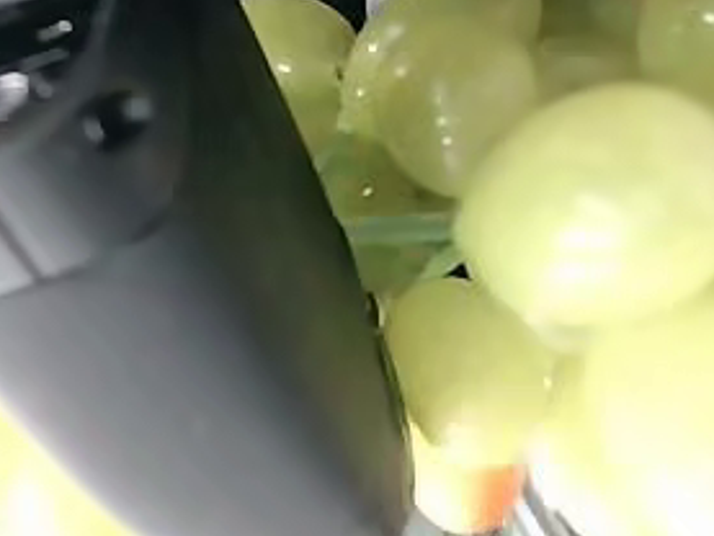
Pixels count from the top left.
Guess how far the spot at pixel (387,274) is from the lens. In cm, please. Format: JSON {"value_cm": 9.6}
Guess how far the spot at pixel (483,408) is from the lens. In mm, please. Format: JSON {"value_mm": 90}
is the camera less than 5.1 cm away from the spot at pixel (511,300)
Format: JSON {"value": false}
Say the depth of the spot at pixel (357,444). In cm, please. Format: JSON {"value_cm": 8.1}
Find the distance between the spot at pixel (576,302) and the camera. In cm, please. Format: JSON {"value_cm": 7.7}
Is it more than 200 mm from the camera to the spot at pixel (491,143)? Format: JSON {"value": false}
